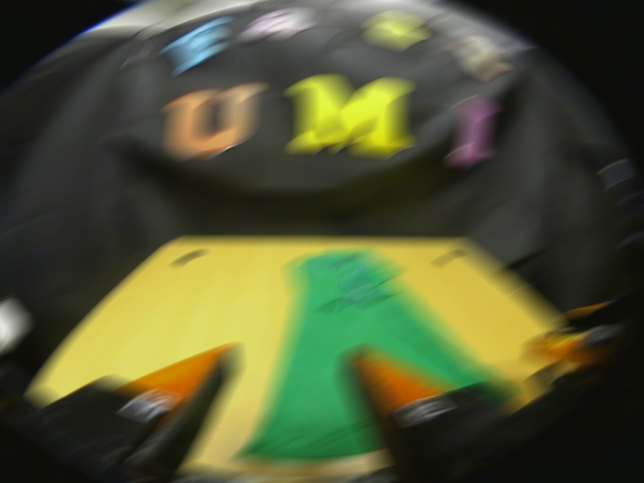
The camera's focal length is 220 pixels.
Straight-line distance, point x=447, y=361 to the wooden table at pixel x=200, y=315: 0.424 metres.
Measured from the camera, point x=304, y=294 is 0.393 metres away.
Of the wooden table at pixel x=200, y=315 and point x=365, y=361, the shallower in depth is point x=365, y=361.
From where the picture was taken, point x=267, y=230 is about 0.627 metres away.
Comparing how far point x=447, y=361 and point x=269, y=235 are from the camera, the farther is point x=269, y=235.
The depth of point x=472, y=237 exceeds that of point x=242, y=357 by 0.501 metres.
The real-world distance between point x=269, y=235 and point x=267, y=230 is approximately 0.019 metres.
